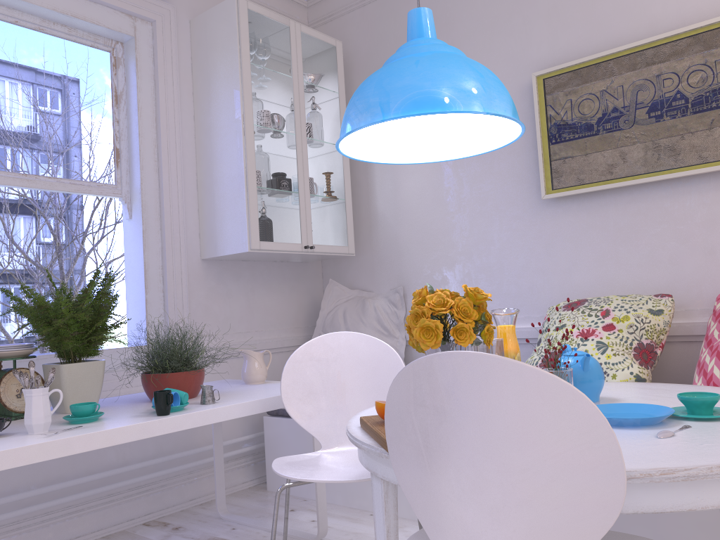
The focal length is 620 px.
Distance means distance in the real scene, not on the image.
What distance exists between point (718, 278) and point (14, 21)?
3.28m

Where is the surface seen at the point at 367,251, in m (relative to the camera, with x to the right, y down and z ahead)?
(0.05, -0.11, 3.81)

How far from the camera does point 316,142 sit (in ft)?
11.6

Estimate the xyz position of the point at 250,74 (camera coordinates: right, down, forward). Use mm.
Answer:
(-557, -998, 3178)

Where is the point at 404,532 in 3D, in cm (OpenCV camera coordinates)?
(18, 107, 254)

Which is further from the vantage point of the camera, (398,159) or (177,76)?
(177,76)

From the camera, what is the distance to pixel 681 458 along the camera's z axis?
1074 mm

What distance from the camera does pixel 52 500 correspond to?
2573mm

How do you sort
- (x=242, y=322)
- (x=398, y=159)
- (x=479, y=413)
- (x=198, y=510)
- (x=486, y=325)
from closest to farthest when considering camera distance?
1. (x=479, y=413)
2. (x=486, y=325)
3. (x=398, y=159)
4. (x=198, y=510)
5. (x=242, y=322)

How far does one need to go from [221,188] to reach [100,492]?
1538 millimetres

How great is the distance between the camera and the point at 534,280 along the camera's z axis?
313 centimetres

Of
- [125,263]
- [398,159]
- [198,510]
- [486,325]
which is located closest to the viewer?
[486,325]

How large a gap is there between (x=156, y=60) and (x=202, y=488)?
7.26ft

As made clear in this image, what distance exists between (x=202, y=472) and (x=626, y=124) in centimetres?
265

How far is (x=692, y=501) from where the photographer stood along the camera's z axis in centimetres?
103

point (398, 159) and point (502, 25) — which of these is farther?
point (502, 25)

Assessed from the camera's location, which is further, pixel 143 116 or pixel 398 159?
pixel 143 116

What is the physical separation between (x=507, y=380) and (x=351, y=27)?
11.2ft

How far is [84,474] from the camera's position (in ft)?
9.00

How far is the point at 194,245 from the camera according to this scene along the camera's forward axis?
3297 millimetres

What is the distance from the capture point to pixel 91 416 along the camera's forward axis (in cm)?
193

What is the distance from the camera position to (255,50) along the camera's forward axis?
3.22m

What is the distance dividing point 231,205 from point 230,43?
2.72 ft
